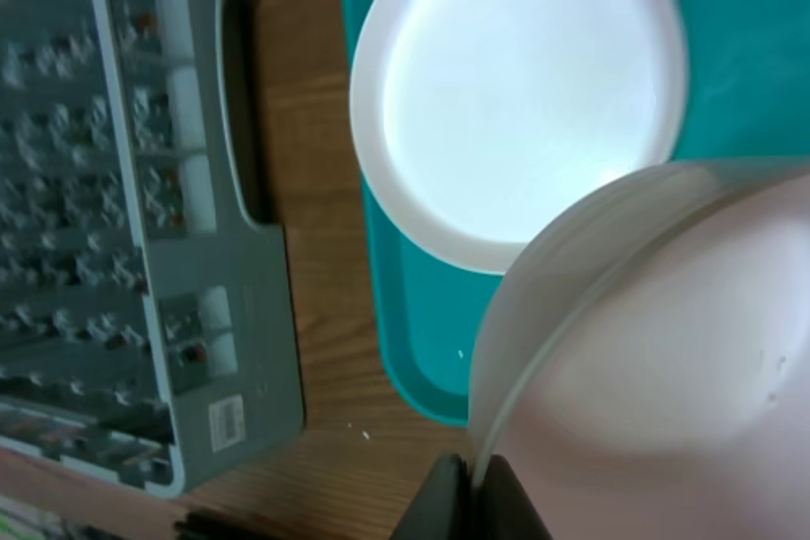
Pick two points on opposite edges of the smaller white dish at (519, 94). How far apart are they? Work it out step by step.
True span ≈ 18.4 cm
Edge pixels: (353, 137), (676, 137)
Span in pixels = 676 − 353 = 323 px
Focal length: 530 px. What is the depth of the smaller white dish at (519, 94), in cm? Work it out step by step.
Distance from the camera = focal length × true span ÷ span in pixels = 530 × 18.4 ÷ 323 = 30.2 cm
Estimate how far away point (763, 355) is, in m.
0.136
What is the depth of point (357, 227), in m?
0.362
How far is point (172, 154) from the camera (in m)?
0.315
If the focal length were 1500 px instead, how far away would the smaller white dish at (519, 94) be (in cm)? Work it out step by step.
Distance from the camera = focal length × true span ÷ span in pixels = 1500 × 18.4 ÷ 323 = 85.4 cm
